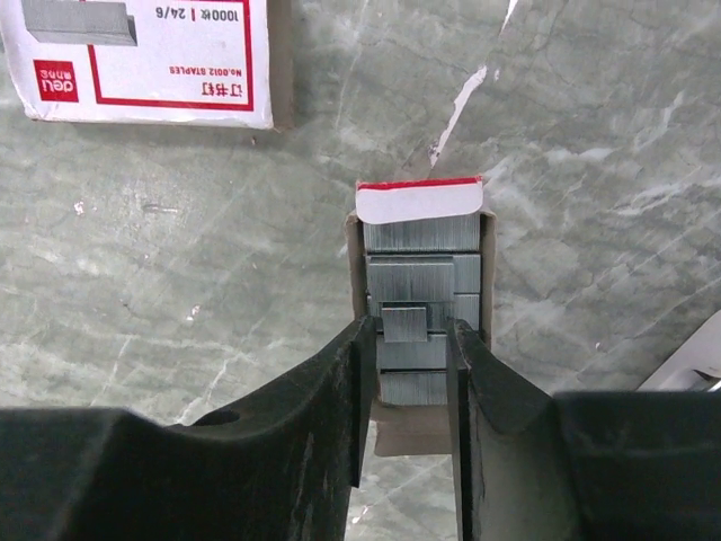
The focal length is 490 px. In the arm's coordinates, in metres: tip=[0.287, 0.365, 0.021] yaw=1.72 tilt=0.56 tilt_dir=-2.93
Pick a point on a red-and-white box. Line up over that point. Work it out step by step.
Red-and-white box: at (130, 61)
Spot straight below the gripper: (410, 327)
Gap right in the picture: about -0.069 m
Gap up in the picture: about 0.076 m
Picture right, in the arm's axes = (cos(yaw), sin(yaw)) = (cos(1.72), sin(1.72)) = (-0.149, 0.989)
Picture up, in the arm's axes = (-sin(yaw), cos(yaw)) = (-0.989, -0.149)
Move = gap right * picture right + gap up * picture up = -0.069 * (-0.149, 0.989) + 0.076 * (-0.989, -0.149) = (-0.065, -0.080) m
Target = tip + move = (0.287, 0.365) + (-0.065, -0.080) = (0.222, 0.285) m
Distance to move = sqrt((-0.065)^2 + (-0.080)^2) = 0.103 m
Already lined up (within 0.02 m)? 0.103 >= 0.02, so no
